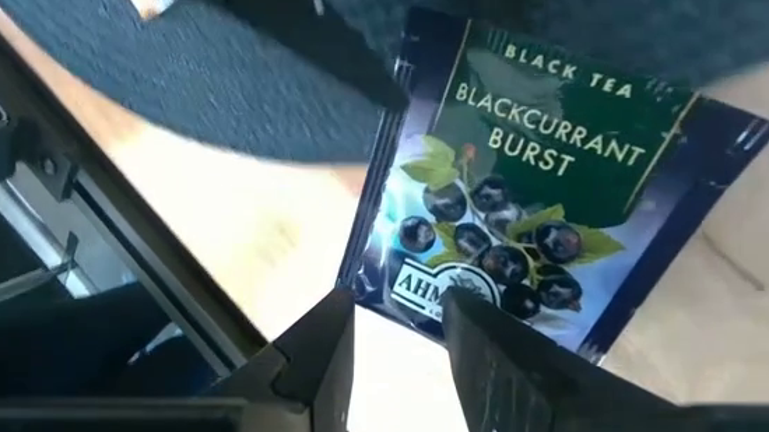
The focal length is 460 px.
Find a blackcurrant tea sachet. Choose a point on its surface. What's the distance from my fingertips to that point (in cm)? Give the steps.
Where the fingertips would meet: at (408, 304), depth ≈ 10.9 cm
Blackcurrant tea sachet: at (557, 164), depth ≈ 9.2 cm
Forward = object depth − fingertip depth = 9.2 − 10.9 = -1.7 cm
Right of the fingertips ≈ 2.9 cm
Down from the fingertips ≈ -3.1 cm
Straight-line distance = √(forward² + right² + down²) = √((-1.7)² + 2.9² + (-3.1)²) = 4.6 cm
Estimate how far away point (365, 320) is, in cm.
14.2
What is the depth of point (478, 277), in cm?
10.5
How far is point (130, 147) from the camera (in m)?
0.165
